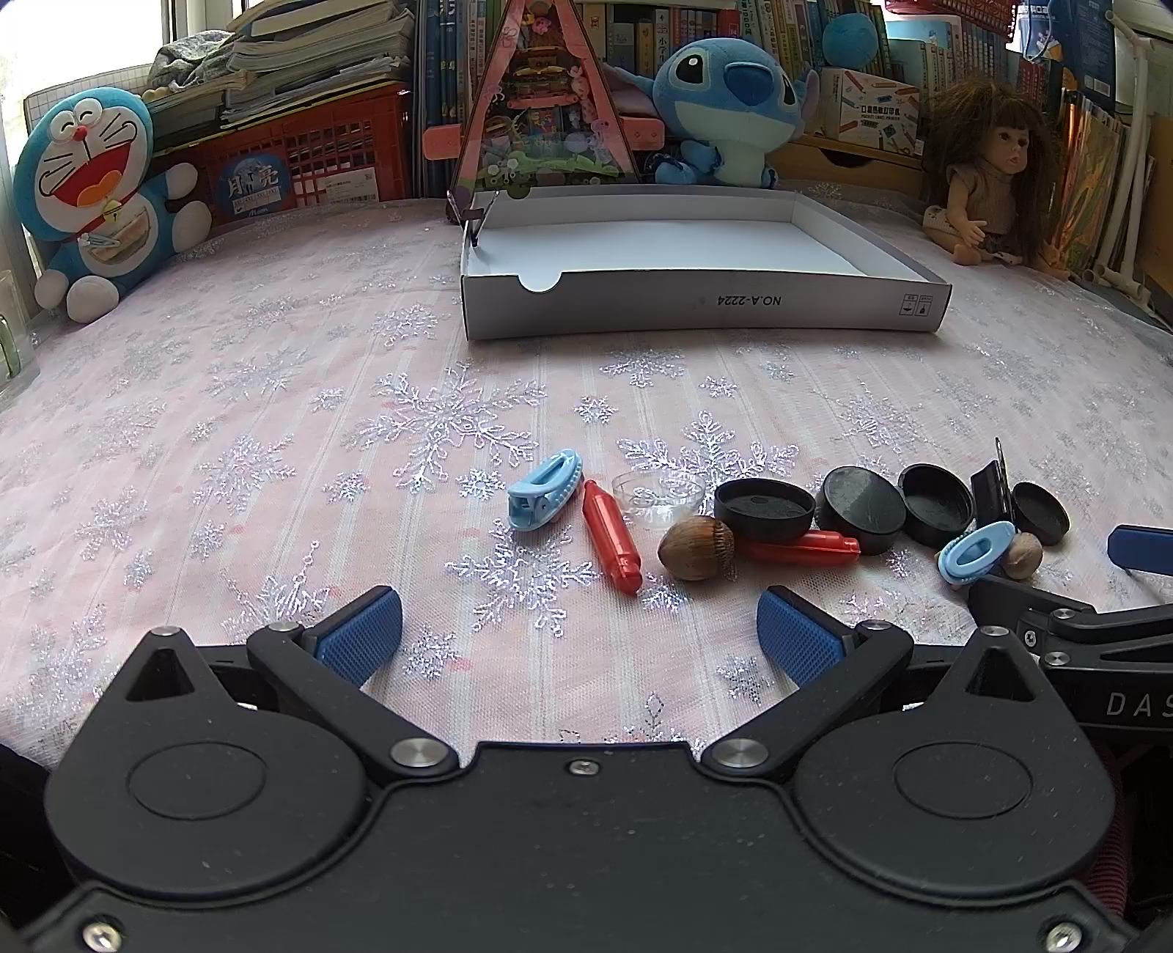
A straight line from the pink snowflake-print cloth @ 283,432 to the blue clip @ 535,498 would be 12.9 cm long.
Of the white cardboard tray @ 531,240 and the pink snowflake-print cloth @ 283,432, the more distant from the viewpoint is the white cardboard tray.
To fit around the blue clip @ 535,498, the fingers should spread 1.6 cm.
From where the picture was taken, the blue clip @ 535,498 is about 17.3 cm away.
